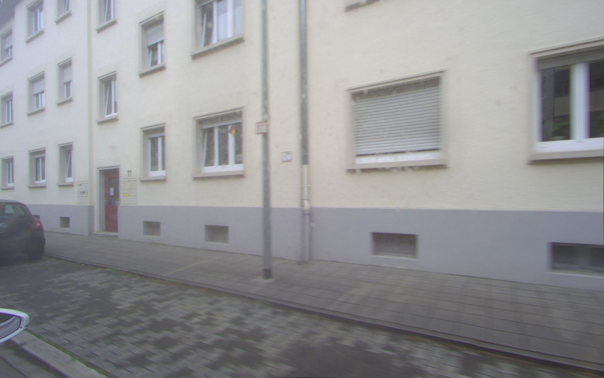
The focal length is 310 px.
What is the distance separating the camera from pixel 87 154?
11143mm

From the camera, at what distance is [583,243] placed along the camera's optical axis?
4.24 metres

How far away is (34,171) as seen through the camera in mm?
13847

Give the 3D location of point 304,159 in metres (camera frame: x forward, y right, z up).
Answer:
(6.48, 0.05, 0.71)

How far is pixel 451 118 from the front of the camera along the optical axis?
517 cm

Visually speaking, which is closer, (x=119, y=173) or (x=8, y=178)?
(x=119, y=173)

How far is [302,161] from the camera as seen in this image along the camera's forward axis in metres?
6.56

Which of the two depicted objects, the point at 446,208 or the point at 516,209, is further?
the point at 446,208

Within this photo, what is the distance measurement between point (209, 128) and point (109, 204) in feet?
18.4

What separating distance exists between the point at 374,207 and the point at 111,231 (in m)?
9.49

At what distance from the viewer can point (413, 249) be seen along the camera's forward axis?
563cm

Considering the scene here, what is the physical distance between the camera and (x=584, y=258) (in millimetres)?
4421

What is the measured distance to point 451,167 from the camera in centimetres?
519

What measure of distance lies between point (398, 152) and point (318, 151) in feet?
5.35

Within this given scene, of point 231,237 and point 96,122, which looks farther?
point 96,122

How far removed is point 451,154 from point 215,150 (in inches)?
217

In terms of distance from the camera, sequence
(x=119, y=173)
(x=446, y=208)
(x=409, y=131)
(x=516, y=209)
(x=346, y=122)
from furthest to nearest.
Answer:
(x=119, y=173), (x=346, y=122), (x=409, y=131), (x=446, y=208), (x=516, y=209)

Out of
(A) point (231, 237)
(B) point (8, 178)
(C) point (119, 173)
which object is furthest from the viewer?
(B) point (8, 178)

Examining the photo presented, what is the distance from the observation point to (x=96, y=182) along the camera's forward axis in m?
11.1

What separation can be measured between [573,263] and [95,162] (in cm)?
1325

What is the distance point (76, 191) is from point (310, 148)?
10.0 meters

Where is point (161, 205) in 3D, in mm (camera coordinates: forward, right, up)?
(8908, -4075, -288)

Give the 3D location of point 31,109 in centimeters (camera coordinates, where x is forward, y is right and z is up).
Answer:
(1377, -1208, 365)
